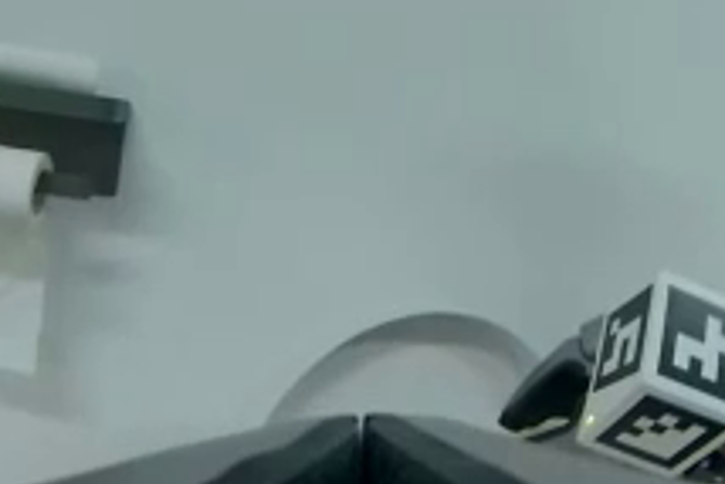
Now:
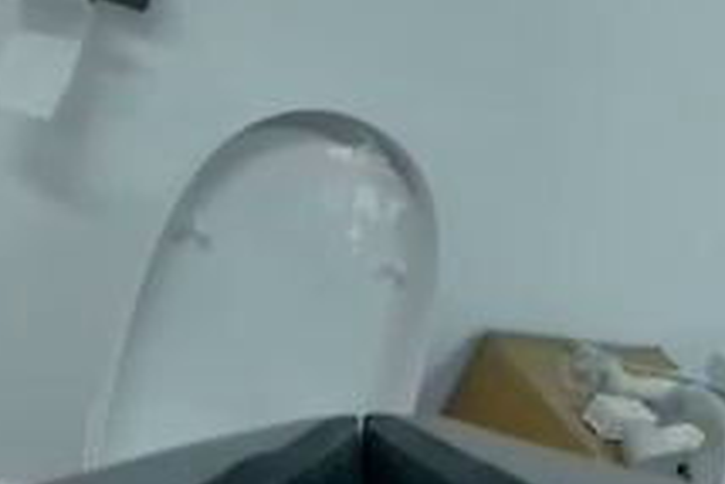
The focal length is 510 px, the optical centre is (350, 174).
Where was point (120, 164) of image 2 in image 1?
[123, 395]
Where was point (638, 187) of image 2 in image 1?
[721, 257]
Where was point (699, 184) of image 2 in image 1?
out of view
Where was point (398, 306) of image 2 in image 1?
out of view
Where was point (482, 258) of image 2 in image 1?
hidden
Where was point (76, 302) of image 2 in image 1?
out of view
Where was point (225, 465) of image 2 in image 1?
on the gripper
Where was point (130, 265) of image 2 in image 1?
out of view
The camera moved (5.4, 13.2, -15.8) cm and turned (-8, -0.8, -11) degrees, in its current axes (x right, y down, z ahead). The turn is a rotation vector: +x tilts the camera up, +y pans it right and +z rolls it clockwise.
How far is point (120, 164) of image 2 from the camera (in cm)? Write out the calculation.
Match in image 1: (123, 395)
Lens distortion: too large to triangulate
Depth ≈ 69.0 cm
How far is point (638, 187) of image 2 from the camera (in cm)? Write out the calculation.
Match in image 1: (721, 257)
Lens distortion: too large to triangulate
Depth ≈ 94.7 cm
